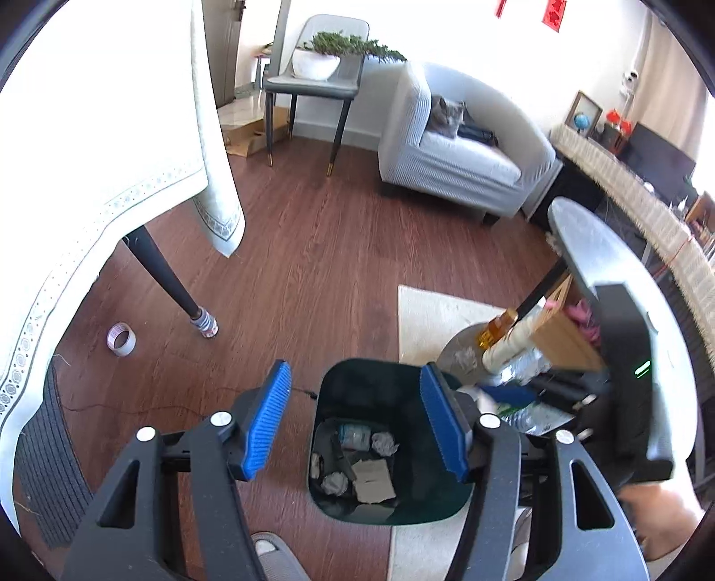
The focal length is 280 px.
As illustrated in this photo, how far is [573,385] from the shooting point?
0.502 ft

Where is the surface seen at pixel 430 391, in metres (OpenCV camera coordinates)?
(0.031, 0.039, 0.105)

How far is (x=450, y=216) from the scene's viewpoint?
121.5 cm

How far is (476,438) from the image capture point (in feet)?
0.238

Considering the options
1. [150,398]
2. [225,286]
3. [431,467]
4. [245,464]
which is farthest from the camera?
[225,286]

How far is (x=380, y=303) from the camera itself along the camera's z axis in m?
0.803

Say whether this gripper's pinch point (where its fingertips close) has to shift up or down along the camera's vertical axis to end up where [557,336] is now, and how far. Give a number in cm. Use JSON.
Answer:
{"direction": "down", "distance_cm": 2.5}

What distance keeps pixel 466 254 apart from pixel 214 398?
1.014m

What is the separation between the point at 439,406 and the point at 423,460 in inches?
17.15

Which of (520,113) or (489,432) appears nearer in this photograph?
(489,432)

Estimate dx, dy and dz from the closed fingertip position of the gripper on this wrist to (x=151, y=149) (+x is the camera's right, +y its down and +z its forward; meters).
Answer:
(-0.206, -0.183, 0.060)

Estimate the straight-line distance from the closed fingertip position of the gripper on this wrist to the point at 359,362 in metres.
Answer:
0.244

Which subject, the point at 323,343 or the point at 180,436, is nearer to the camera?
the point at 180,436

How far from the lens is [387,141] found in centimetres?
100.5

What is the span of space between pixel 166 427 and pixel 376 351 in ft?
1.841

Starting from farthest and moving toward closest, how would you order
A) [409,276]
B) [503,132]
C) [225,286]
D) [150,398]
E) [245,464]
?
[503,132], [409,276], [225,286], [150,398], [245,464]

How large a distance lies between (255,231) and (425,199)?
0.823m

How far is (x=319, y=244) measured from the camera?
0.904 m

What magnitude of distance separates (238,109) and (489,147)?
1.953 metres

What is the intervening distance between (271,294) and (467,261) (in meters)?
0.750

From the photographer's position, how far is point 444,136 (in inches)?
35.08

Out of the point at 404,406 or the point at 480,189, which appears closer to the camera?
the point at 404,406

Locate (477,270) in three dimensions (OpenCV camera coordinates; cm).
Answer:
(48.1, -10.1, 100.7)

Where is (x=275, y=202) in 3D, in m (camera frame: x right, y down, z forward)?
(-0.314, -0.371, 1.009)

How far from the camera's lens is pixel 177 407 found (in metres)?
0.495

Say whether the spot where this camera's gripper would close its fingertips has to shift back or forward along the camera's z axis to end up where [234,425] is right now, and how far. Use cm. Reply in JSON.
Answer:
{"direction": "back", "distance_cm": 5.4}

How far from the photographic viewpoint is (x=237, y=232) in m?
0.402
